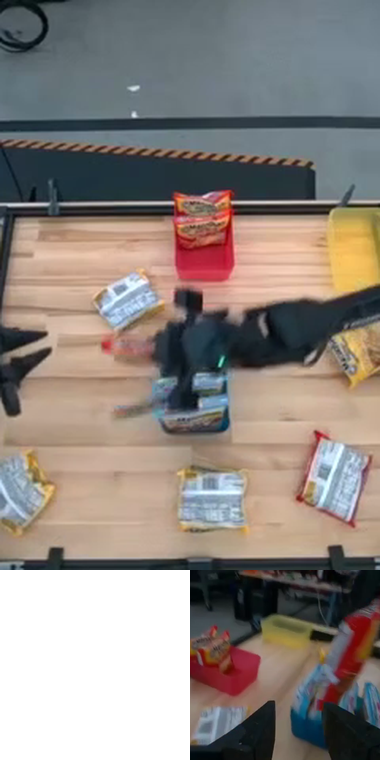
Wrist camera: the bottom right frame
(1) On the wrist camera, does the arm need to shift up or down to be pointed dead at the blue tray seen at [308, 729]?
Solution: down
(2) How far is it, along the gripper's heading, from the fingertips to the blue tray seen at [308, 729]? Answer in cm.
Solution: 20.6
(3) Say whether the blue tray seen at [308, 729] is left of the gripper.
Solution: No.
